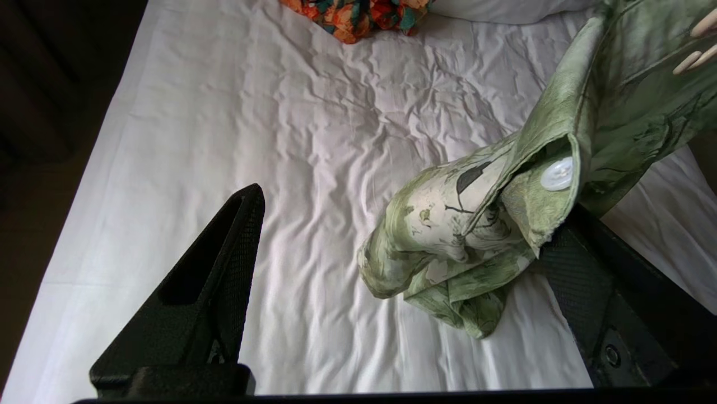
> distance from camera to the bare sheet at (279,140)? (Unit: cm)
The depth is 62.2 cm.
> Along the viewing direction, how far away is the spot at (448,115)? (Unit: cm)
Its depth is about 70.7 cm.
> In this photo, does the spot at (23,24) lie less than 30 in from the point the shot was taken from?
nope
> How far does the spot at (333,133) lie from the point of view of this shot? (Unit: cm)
Around 64.7 cm.
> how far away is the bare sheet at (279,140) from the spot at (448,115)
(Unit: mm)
The distance is about 332 mm.
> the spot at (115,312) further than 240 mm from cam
yep
